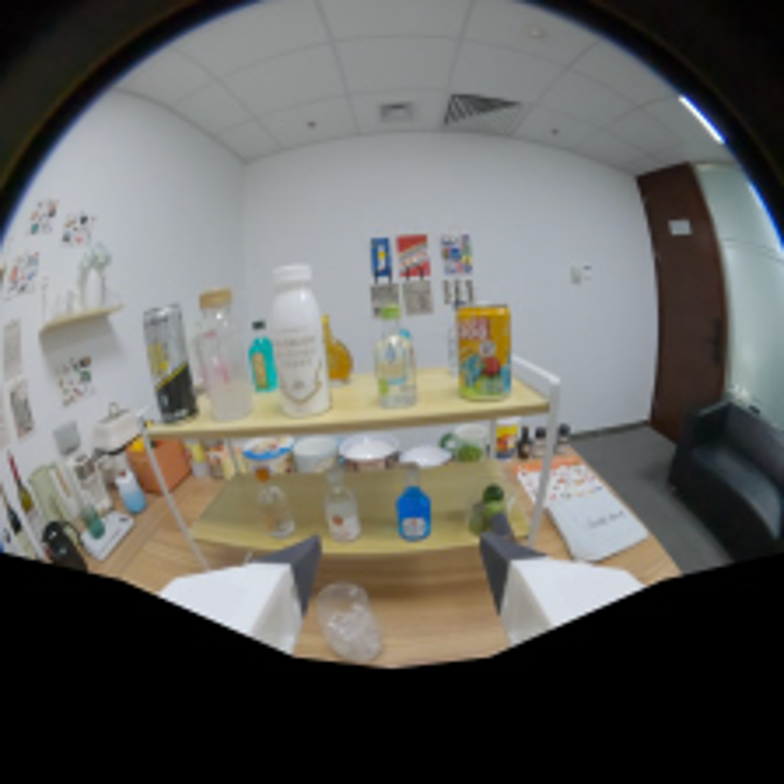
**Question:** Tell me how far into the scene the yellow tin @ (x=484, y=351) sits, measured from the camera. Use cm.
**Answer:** 27.4 cm.

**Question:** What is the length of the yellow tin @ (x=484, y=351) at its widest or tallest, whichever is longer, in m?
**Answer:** 0.086 m.

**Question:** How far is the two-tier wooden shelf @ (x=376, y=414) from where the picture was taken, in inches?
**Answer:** 11.3 in.

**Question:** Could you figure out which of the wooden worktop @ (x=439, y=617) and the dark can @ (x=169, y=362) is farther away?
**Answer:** The wooden worktop.

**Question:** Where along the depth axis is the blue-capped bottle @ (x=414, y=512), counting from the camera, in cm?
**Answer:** 32.6 cm.

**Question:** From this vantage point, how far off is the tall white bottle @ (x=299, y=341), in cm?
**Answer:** 27.3 cm.

